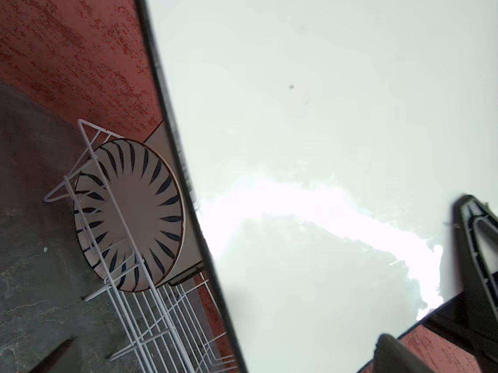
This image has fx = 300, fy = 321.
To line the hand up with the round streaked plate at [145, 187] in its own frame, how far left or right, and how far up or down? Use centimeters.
left: 11.0, down: 9.9
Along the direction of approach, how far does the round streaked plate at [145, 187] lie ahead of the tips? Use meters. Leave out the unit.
0.304
